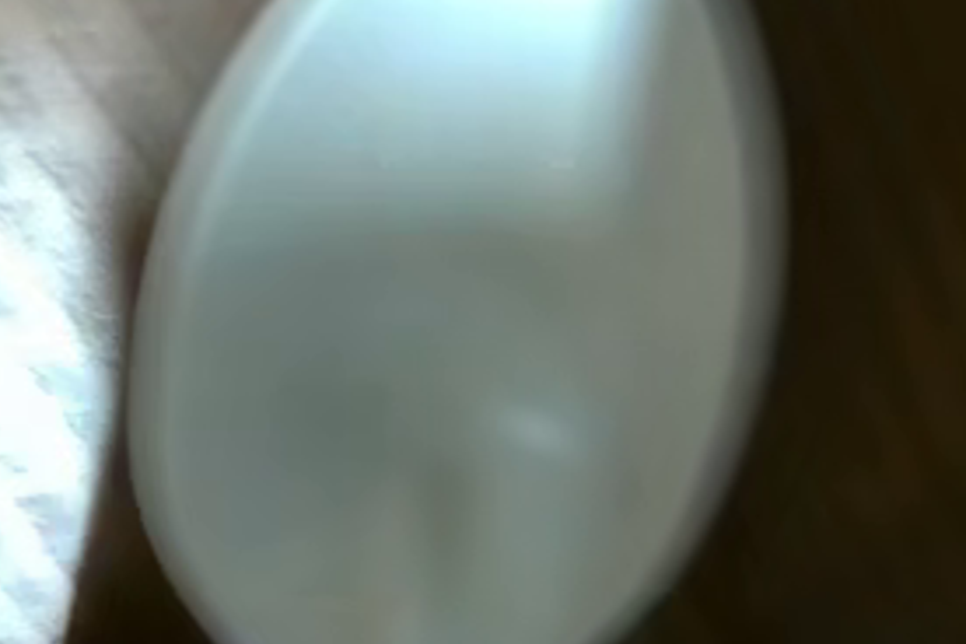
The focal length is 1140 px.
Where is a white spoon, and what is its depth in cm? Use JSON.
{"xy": [456, 313], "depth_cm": 7.2}
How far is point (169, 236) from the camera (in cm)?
7.5
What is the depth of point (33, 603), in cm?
9.1
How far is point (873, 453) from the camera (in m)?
0.085
